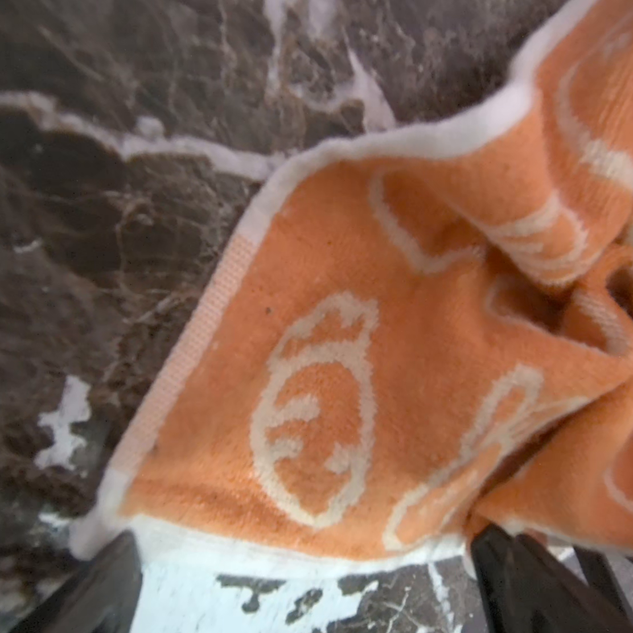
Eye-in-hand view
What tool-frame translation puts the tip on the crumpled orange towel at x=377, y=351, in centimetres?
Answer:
You'd move 1.7cm to the right, 3.8cm up and 3.1cm forward.
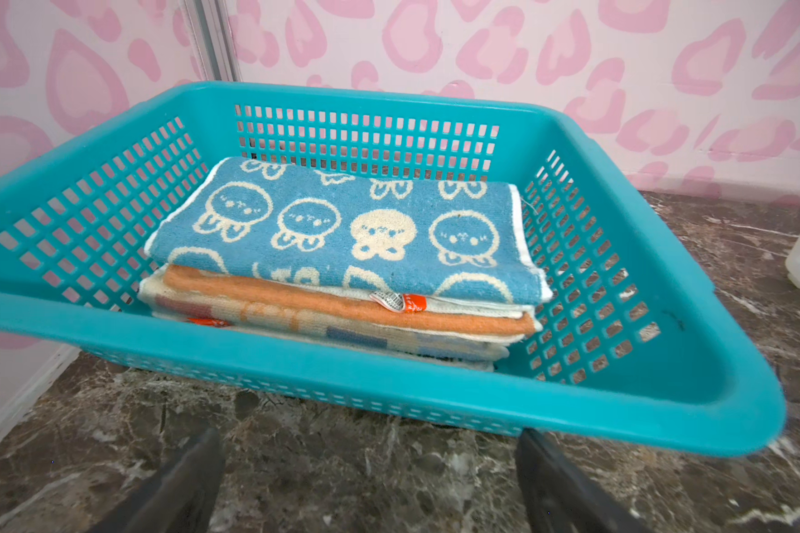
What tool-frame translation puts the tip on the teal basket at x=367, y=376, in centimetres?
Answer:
You'd move 0.1cm to the right, 1.7cm up and 1.0cm forward.
